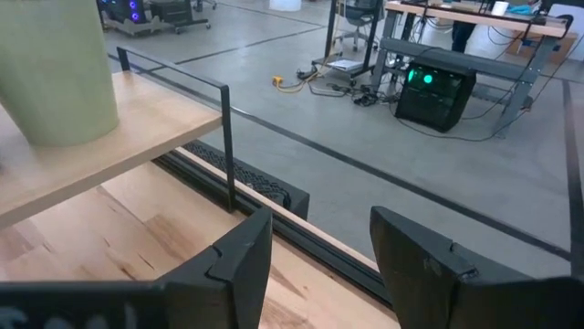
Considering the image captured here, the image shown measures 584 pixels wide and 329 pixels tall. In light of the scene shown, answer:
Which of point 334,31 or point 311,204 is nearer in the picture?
point 311,204

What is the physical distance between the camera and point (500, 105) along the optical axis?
2838mm

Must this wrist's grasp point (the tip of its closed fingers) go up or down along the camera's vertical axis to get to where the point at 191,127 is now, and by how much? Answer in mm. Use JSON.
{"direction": "up", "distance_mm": 58}

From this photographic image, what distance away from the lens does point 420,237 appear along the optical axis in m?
0.078

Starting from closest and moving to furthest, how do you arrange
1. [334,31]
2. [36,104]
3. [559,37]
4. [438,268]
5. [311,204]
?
[438,268] → [36,104] → [311,204] → [559,37] → [334,31]

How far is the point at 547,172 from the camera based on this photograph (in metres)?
2.076

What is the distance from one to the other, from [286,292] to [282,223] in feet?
0.290

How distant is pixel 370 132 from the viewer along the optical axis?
7.720 ft

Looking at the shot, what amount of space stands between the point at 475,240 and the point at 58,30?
1798 millimetres

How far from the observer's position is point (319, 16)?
17.528ft

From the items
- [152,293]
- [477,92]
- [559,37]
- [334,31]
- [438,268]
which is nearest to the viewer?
[152,293]

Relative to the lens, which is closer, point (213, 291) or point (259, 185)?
point (213, 291)

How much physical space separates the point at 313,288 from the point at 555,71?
5189mm

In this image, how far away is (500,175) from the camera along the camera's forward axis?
200.9 centimetres

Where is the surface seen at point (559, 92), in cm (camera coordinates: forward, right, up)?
(337.4, 307.1, 85.0)

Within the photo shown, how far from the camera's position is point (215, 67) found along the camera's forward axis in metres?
3.319

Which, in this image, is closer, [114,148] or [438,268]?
[438,268]

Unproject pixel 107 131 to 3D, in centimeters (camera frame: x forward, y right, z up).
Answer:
(27.8, -17.5, 3.4)

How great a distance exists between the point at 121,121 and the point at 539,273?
181.8 cm

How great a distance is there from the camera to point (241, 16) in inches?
205.59

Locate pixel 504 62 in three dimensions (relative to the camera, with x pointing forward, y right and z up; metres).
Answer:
(2.196, 1.584, 0.779)

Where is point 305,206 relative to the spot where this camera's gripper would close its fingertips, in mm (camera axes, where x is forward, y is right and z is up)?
(758, 26, -99)

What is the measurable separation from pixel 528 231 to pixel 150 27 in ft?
15.571

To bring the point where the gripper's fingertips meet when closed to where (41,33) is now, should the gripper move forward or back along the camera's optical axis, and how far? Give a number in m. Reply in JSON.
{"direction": "forward", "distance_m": 0.093}

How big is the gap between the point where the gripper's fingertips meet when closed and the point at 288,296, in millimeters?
236

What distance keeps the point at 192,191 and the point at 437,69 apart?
7.799 feet
